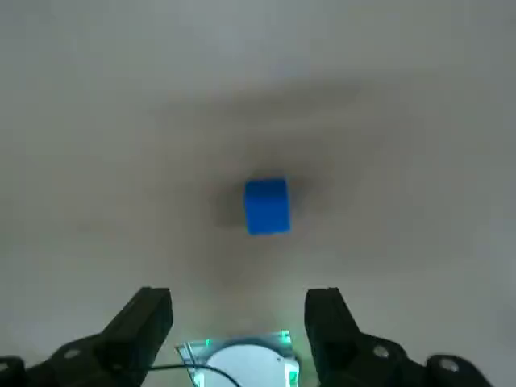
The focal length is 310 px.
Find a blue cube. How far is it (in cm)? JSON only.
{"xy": [266, 197], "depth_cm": 34.5}
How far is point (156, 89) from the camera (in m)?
0.333
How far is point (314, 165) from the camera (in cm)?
37.8
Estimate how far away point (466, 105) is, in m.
0.345
